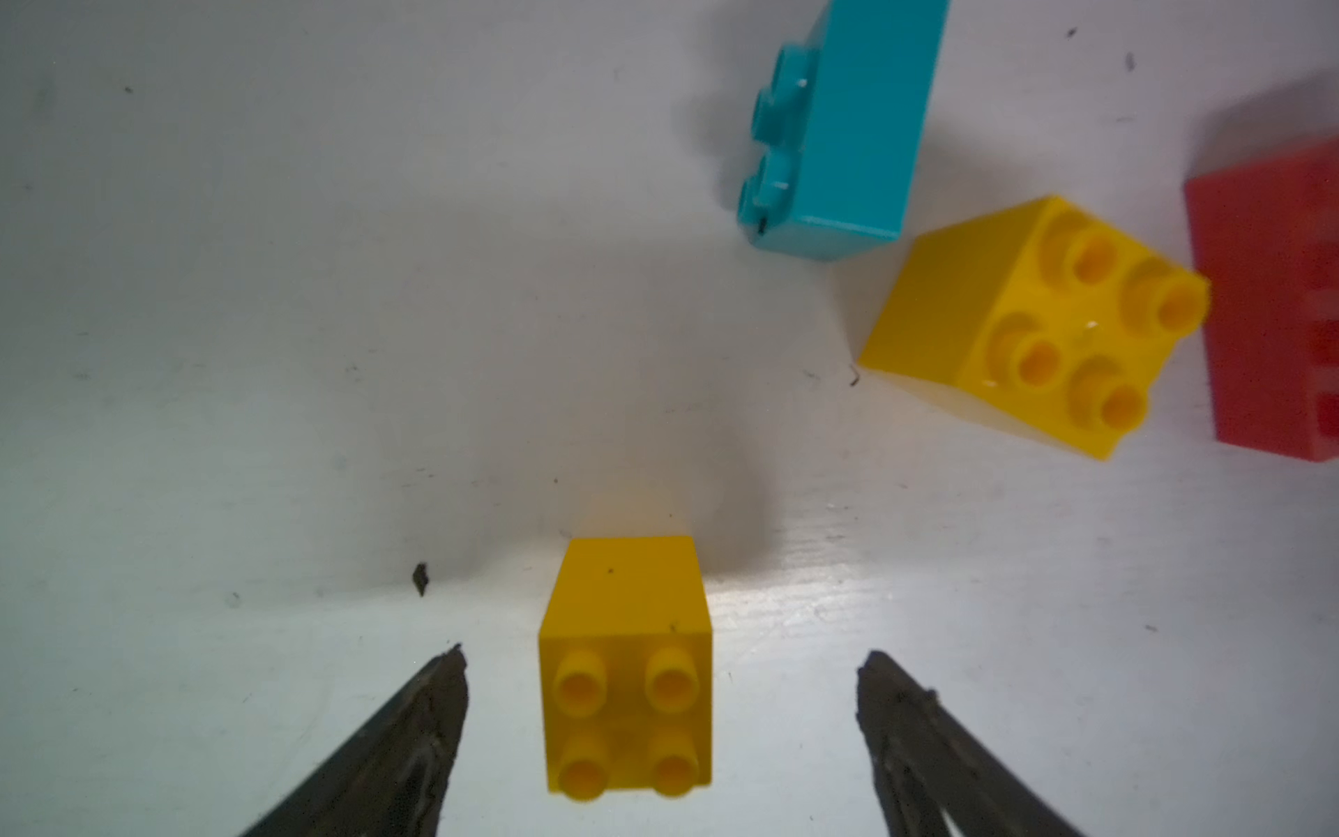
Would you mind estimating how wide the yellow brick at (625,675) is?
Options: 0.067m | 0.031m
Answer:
0.031m
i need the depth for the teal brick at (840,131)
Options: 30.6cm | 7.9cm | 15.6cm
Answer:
7.9cm
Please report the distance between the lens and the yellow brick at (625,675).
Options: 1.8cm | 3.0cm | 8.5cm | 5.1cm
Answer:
8.5cm
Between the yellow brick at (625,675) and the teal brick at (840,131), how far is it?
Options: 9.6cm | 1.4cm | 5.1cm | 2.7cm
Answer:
9.6cm
